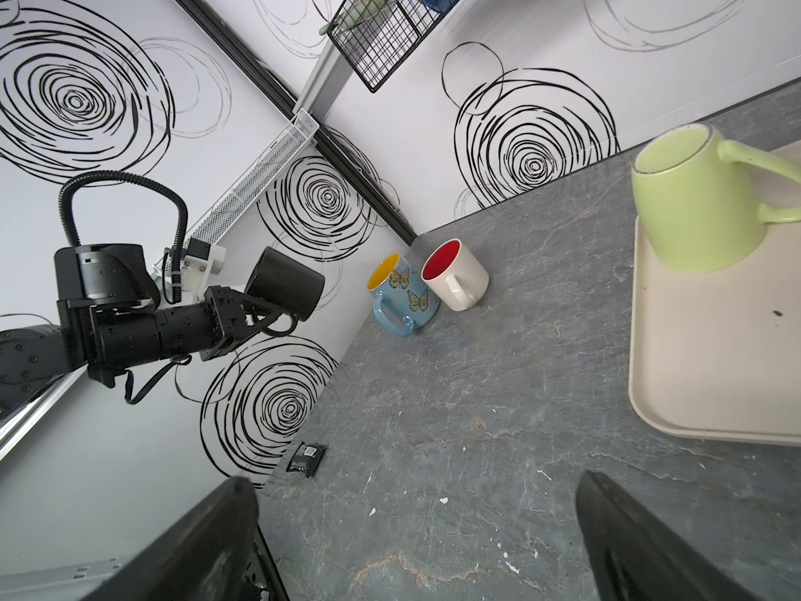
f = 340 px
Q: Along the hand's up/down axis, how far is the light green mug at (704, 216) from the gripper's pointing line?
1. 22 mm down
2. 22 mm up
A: 2. 22 mm up
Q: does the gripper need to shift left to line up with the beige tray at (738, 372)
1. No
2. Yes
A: 1. No
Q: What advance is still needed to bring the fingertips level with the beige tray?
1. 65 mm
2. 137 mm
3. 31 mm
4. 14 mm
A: 2. 137 mm
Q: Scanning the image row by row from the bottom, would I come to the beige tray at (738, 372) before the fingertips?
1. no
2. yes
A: 1. no
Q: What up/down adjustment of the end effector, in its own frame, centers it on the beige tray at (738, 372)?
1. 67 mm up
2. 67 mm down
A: 2. 67 mm down
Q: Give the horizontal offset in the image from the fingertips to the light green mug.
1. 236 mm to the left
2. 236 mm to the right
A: 2. 236 mm to the right
